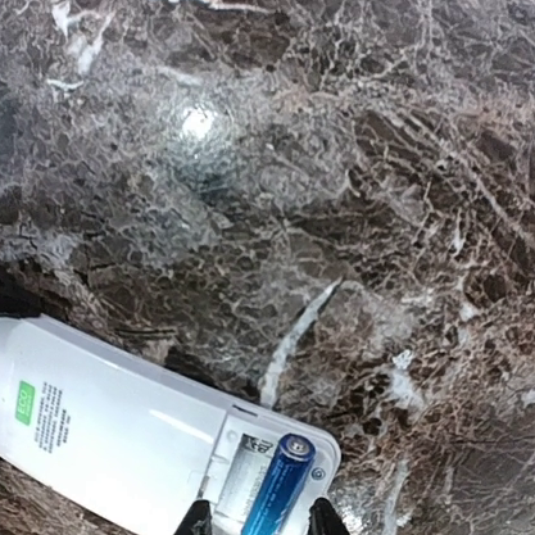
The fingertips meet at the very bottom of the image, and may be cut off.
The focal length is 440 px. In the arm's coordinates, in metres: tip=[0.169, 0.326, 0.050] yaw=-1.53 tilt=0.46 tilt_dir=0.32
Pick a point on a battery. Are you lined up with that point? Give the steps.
Battery: pixel (294, 454)
Going straight down, the gripper lands at: (271, 482)
Error right in the image ≈ 0.006 m
Error up in the image ≈ 0.009 m
Image right, in the arm's axes = (cos(yaw), sin(yaw)) = (cos(-1.53), sin(-1.53)) = (0.041, -0.999)
Image up, in the arm's axes = (-sin(yaw), cos(yaw)) = (0.999, 0.041)
Move = error right × image right + error up × image up = 0.006 × (0.041, -0.999) + 0.009 × (0.999, 0.041) = (0.009, -0.006) m
Target = tip + move = (0.169, 0.326) + (0.009, -0.006) = (0.178, 0.320) m
Length of the move = √(0.009² + (-0.006)²) = 0.011 m
Lined up (within 0.02 m)? 0.011 < 0.02, so yes
